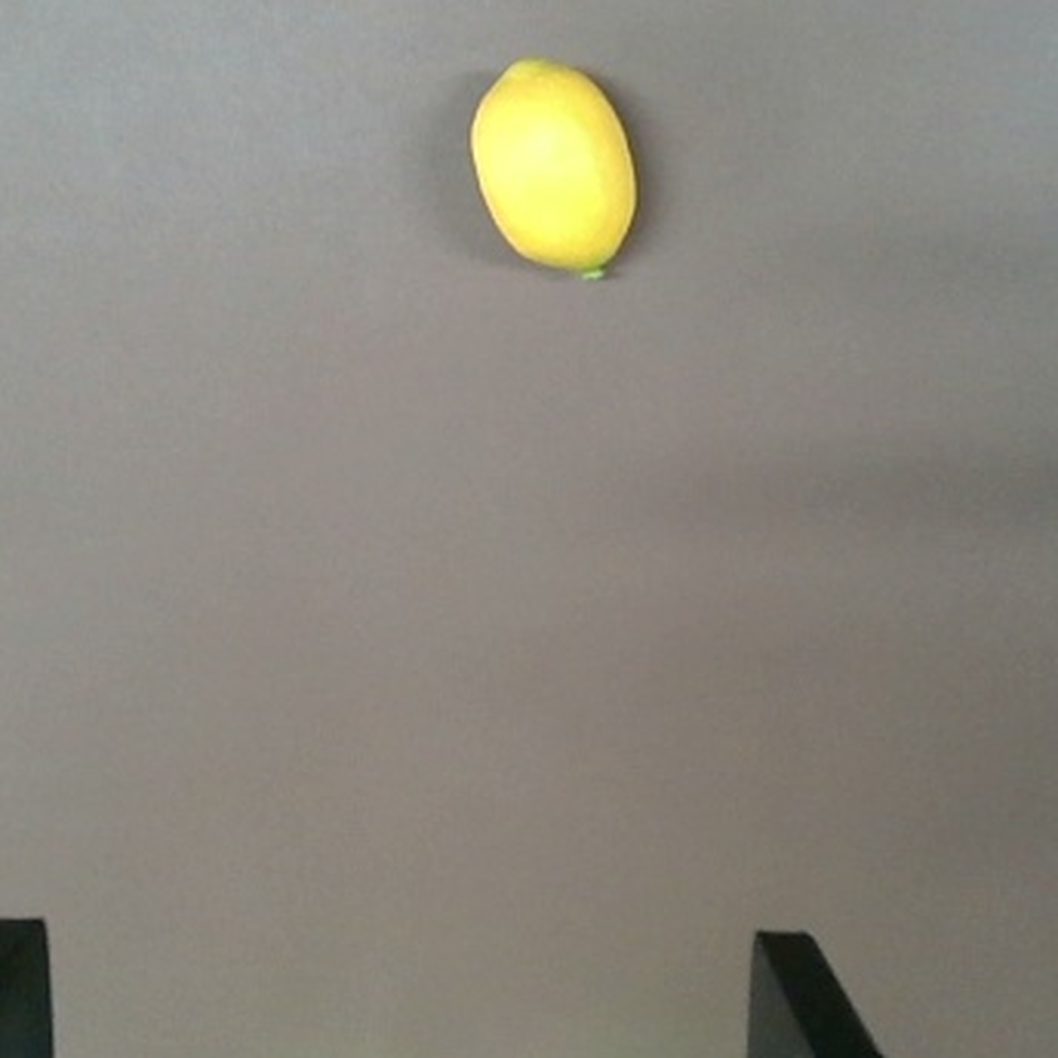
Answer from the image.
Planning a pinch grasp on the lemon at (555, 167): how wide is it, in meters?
Just about 0.064 meters.
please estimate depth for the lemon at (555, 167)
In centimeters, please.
Depth: 47.7 centimeters.
